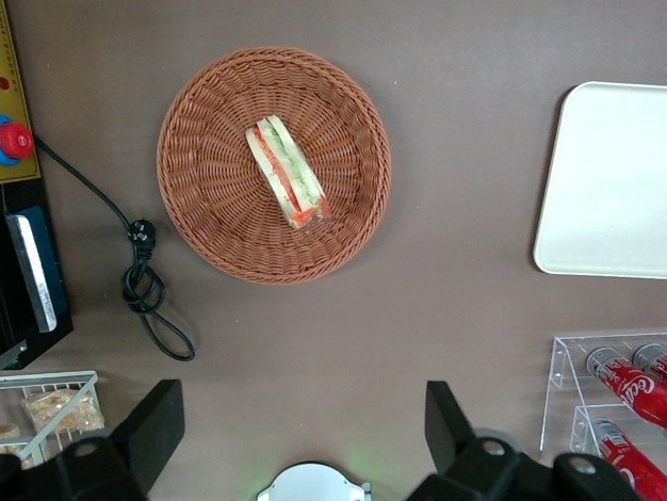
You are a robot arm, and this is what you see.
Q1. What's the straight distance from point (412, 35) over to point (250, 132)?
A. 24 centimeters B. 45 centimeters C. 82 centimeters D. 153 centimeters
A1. A. 24 centimeters

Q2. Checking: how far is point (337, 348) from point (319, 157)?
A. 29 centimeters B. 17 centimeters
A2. A. 29 centimeters

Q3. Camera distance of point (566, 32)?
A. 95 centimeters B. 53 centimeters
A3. B. 53 centimeters

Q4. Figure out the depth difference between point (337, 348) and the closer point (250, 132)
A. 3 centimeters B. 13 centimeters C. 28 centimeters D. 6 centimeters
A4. B. 13 centimeters

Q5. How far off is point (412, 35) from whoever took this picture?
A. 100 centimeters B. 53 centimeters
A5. B. 53 centimeters

